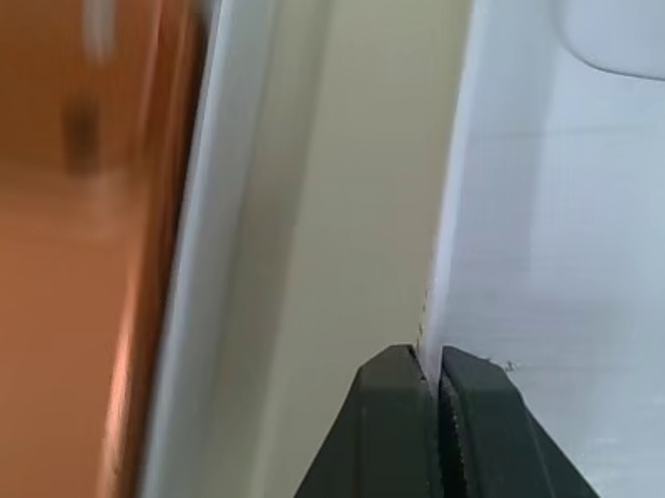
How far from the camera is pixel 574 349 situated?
10.5 centimetres

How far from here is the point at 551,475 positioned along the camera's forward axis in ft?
0.21

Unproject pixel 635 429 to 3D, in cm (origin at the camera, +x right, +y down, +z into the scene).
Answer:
(5.2, 3.1, 10.7)

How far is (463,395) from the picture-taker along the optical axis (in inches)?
2.96

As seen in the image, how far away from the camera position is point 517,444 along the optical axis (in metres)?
0.07

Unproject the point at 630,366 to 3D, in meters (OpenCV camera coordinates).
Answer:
(0.051, 0.020, 0.108)

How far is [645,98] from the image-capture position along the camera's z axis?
0.360 ft

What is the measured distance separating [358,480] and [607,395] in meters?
0.06

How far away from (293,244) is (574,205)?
5.0 centimetres

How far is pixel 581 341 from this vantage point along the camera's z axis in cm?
10.6

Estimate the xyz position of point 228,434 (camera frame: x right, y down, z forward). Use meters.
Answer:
(-0.019, 0.034, 0.120)

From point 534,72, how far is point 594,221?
0.03m

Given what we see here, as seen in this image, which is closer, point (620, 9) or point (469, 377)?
point (469, 377)

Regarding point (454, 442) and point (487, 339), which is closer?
point (454, 442)

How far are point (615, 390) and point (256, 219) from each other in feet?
0.23

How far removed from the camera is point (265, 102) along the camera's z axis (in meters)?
0.13

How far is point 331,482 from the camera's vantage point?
6.6cm

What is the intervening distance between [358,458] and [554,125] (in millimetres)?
71

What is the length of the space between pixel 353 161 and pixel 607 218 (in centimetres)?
4.6

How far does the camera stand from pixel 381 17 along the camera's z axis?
122 mm

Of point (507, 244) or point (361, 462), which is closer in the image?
point (361, 462)
